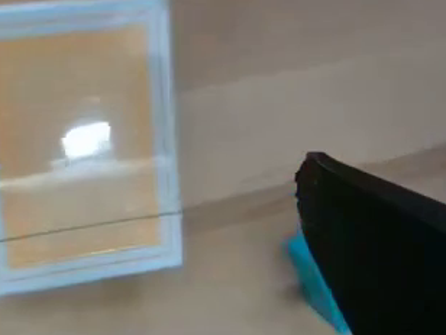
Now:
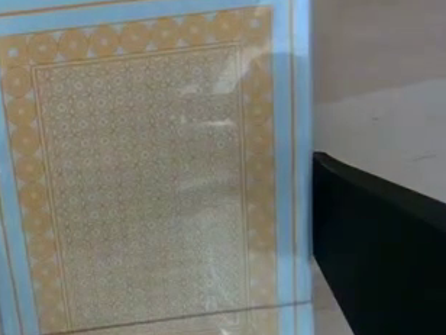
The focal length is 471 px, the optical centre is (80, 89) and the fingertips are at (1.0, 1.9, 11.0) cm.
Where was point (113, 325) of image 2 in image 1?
[53, 231]
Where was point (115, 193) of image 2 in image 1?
[56, 140]
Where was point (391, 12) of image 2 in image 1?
[223, 35]
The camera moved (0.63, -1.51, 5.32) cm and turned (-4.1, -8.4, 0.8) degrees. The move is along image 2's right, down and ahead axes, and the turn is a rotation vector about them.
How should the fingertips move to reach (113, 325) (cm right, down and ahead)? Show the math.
Same point in image 1: (53, 231)
Lens distortion: small
Corrected for the turn = (53, 231) rotated by (4.1, 8.4, -0.8) degrees = (124, 195)
Disparity in y = 195 − 325 = -130 px
Pixels from centre = 195 − 89 = 106 px
Depth = (focal length × move down − pixels from centre × move ahead) ÷ disparity = (471 × (-1.51) − 106 × 5.32) ÷ (-130) = (-711.21 − 563.92) ÷ (-130) = -1275.13 ÷ (-130) = 9.8 cm
Right of the camera = (x − centre x) × depth ÷ focal length = (113 − 80) × 9.8 ÷ 471 = 0.7 cm
Down from the camera = (y − centre y) × depth ÷ focal length = (325 − 89) × 9.8 ÷ 471 = 4.9 cm
Offset = (right, down, depth) − fingertips = (0.7, 4.9, 9.8) − (1.0, 1.9, 11.0) = (-0.3, 3.0, -1.2) cm
Would closing now pinch that exact spot? no
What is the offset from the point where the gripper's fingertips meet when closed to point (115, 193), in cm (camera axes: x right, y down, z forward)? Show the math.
Same point in image 1: (56, 140)
Lens distortion: small
Corrected for the turn = (56, 140) rotated by (4.1, 8.4, -0.8) degrees = (126, 106)
Disparity in y = 106 − 193 = -87 px
Pixels from centre = 106 − 89 = 17 px
Depth = (focal length × move down − pixels from centre × move ahead) ÷ disparity = (471 × (-1.51) − 17 × 5.32) ÷ (-87) = (-711.21 − 90.44) ÷ (-87) = -801.65 ÷ (-87) = 9.2 cm
Right of the camera = (x − centre x) × depth ÷ focal length = (115 − 80) × 9.2 ÷ 471 = 0.7 cm
Down from the camera = (y − centre y) × depth ÷ focal length = (193 − 89) × 9.2 ÷ 471 = 2.0 cm
Offset = (right, down, depth) − fingertips = (0.7, 2.0, 9.2) − (1.0, 1.9, 11.0) = (-0.3, 0.1, -1.8) cm
Would closing now pinch that exact spot? yes
